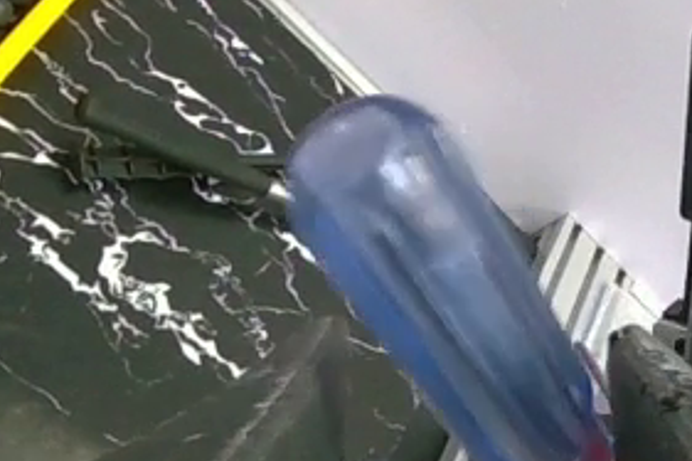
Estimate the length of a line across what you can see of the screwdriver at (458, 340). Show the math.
Actual span ≈ 2.0 cm
Edge pixels: (411, 376), (535, 282)
Apparent span = √((535 − 411)² + (376 − 282)²) = 156 px
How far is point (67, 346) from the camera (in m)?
0.509
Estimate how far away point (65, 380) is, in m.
0.499
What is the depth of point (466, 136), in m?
0.838
